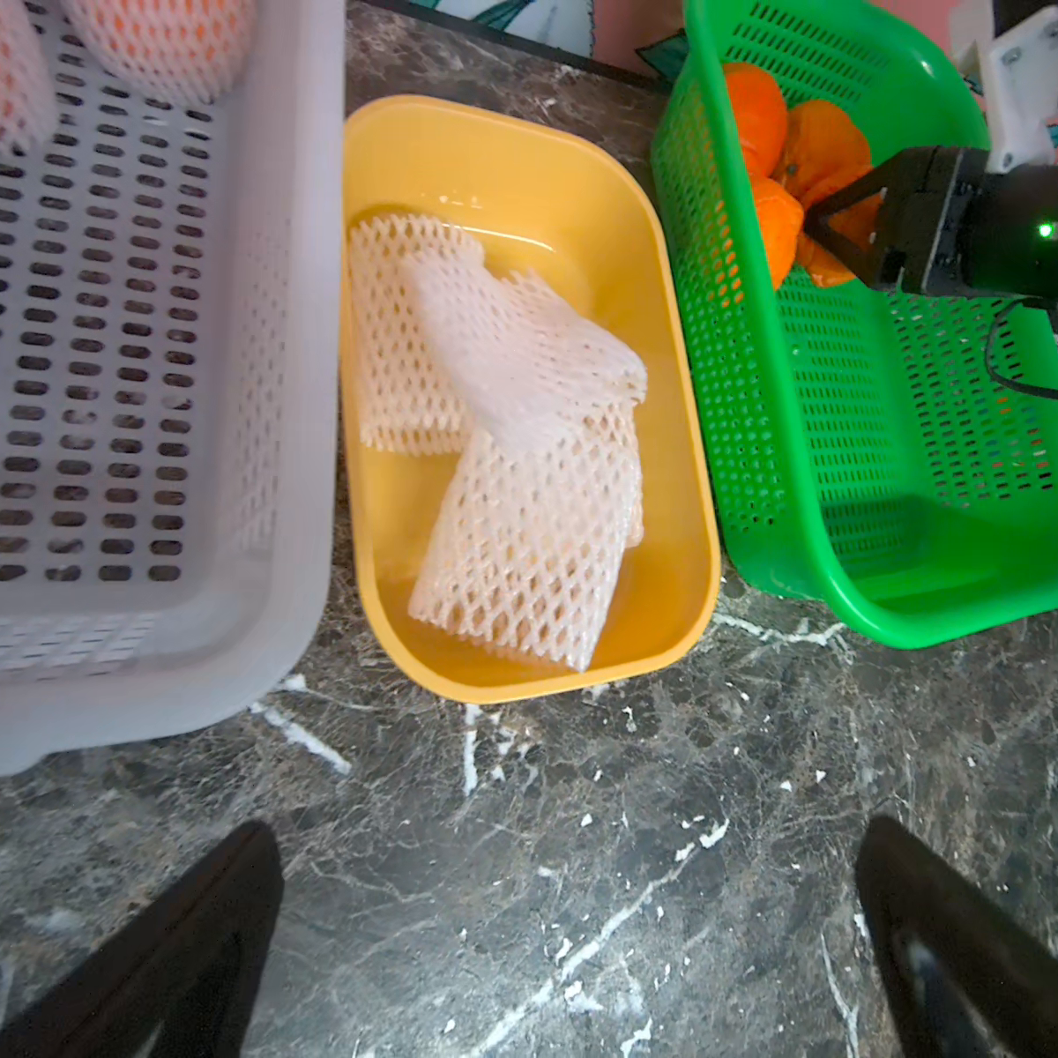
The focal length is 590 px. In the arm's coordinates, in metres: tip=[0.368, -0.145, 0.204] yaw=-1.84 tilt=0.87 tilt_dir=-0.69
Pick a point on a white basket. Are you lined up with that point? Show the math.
White basket: at (6, 715)
Going straight down, the gripper lands at: (372, 762)
Error right in the image ≈ -0.097 m
Error up in the image ≈ 0.019 m
Image right, in the arm's axes = (cos(yaw), sin(yaw)) = (cos(-1.84), sin(-1.84)) = (-0.266, -0.964)
Image up, in the arm's axes = (-sin(yaw), cos(yaw)) = (0.964, -0.266)
Move = error right × image right + error up × image up = -0.097 × (-0.266, -0.964) + 0.019 × (0.964, -0.266) = (0.044, 0.088) m
Target = tip + move = (0.368, -0.145) + (0.044, 0.088) = (0.412, -0.057) m
Length of the move = √(0.044² + 0.088²) = 0.098 m
Lined up (within 0.02 m)? 0.098 ≥ 0.02, so no
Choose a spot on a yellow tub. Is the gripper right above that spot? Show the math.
Yellow tub: at (527, 145)
Going straight down, the gripper lands at: (372, 762)
Error right in the image ≈ 0.039 m
Error up in the image ≈ 0.268 m
Image right, in the arm's axes = (cos(yaw), sin(yaw)) = (cos(-1.84), sin(-1.84)) = (-0.266, -0.964)
Image up, in the arm's axes = (-sin(yaw), cos(yaw)) = (0.964, -0.266)
Move = error right × image right + error up × image up = 0.039 × (-0.266, -0.964) + 0.268 × (0.964, -0.266) = (0.248, -0.109) m
Target = tip + move = (0.368, -0.145) + (0.248, -0.109) = (0.616, -0.254) m
Length of the move = √(0.248² + (-0.109)²) = 0.271 m
Lined up (within 0.02 m)? 0.271 ≥ 0.02, so no
